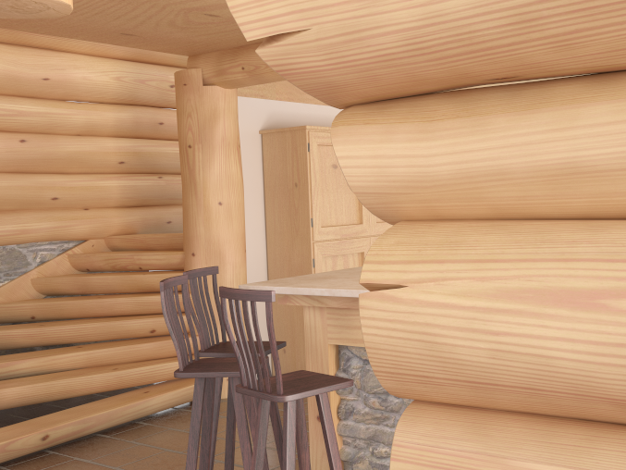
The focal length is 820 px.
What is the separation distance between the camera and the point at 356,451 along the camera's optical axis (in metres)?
4.34

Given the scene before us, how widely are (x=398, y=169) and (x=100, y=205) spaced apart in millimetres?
6464

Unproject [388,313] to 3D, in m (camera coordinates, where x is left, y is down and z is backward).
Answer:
(-0.18, 0.18, -1.93)

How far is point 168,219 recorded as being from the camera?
8.64 metres

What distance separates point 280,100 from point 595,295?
6797mm

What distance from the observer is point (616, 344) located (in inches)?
62.4

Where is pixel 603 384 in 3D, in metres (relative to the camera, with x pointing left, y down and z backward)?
(-0.58, 0.30, -1.62)

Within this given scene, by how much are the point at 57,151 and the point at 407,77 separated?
247 inches

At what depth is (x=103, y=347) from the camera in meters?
6.98

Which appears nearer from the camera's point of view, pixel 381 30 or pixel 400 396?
pixel 381 30

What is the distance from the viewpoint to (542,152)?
1781 mm

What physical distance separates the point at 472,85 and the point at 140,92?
6.73 m

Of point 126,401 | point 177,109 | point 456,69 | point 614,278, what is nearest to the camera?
point 614,278

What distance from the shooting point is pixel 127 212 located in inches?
326

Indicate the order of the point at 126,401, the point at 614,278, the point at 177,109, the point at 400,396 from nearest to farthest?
the point at 614,278, the point at 400,396, the point at 126,401, the point at 177,109

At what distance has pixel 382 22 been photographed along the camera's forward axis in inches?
74.7

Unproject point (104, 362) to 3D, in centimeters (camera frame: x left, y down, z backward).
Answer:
(171, 104, -694)

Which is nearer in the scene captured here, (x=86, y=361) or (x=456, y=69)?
(x=456, y=69)

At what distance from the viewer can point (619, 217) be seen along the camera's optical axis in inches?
69.7

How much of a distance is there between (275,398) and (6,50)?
5058 millimetres

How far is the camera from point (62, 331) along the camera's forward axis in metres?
7.01

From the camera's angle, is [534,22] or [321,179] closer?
[534,22]

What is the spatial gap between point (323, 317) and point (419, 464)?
238 cm
